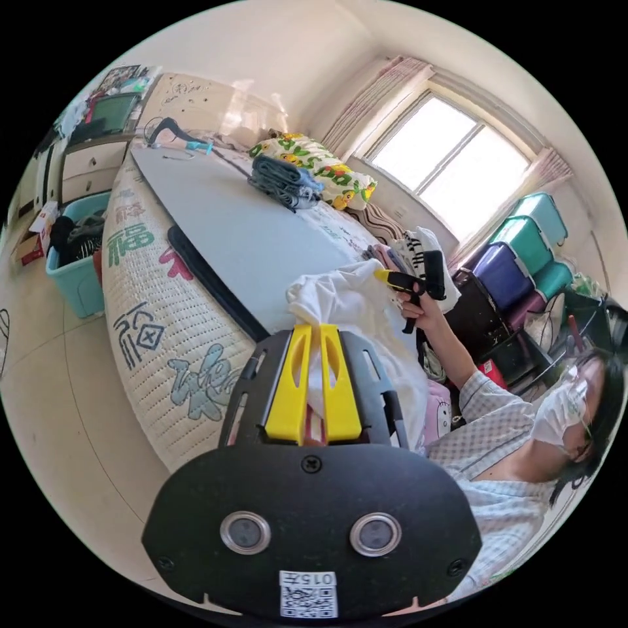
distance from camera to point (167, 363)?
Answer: 155 millimetres
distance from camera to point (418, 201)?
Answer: 1443 millimetres
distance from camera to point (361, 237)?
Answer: 1045 millimetres
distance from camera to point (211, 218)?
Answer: 332 millimetres
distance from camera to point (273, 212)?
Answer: 527 millimetres
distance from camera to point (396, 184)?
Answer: 1483 millimetres
